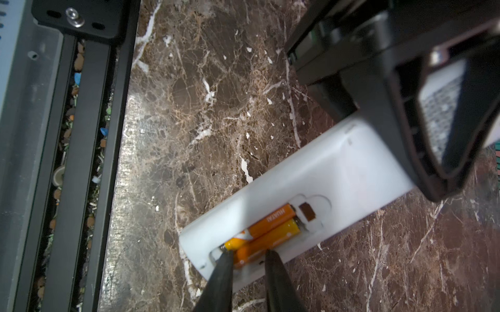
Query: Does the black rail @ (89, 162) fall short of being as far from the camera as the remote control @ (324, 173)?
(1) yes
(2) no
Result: 2
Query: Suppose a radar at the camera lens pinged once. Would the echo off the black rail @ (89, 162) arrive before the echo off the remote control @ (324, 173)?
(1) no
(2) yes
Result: 1
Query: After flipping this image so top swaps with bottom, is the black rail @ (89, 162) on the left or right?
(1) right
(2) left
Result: 2
